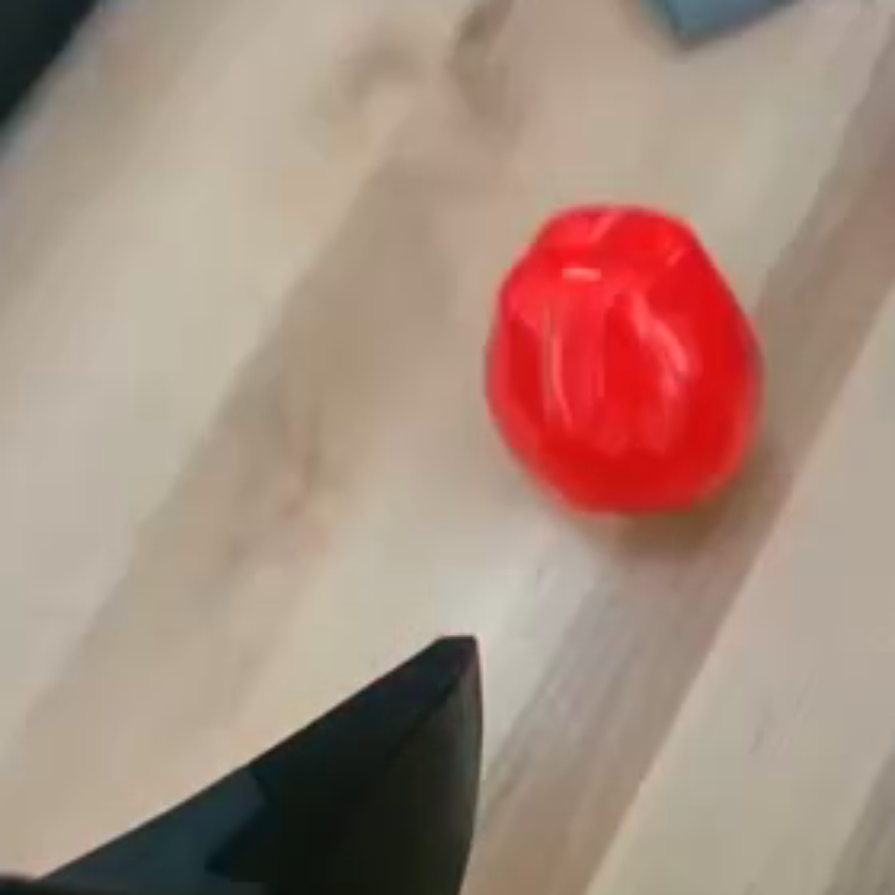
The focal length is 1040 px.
* **the red round toy fruit width estimate:** 5cm
* **sensor-to-red round toy fruit distance:** 19cm
